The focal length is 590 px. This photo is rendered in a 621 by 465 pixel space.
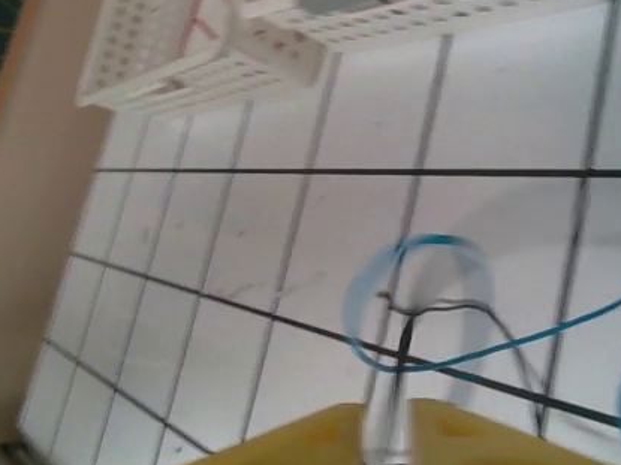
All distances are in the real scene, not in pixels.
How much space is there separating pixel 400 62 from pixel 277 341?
0.193m

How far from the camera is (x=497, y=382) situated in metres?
0.260

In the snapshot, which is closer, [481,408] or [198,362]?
[481,408]

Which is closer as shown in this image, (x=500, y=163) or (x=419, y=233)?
(x=500, y=163)

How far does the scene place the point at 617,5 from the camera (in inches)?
10.02

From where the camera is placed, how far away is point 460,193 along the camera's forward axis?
30.0cm

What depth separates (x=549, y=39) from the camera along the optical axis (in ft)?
0.915

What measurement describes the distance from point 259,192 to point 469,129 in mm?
185

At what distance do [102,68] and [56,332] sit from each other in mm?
302

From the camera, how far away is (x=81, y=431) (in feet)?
1.884

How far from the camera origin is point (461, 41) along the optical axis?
32.4cm

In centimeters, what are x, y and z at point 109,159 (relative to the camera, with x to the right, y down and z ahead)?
(-22.6, -8.4, 69.7)

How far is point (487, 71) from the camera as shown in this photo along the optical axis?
1.002ft

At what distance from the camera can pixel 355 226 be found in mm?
356

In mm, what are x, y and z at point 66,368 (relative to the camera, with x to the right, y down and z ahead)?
(-247, 139, 636)

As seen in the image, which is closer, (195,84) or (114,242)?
(195,84)

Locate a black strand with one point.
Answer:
(403, 331)

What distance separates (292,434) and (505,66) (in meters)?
0.265
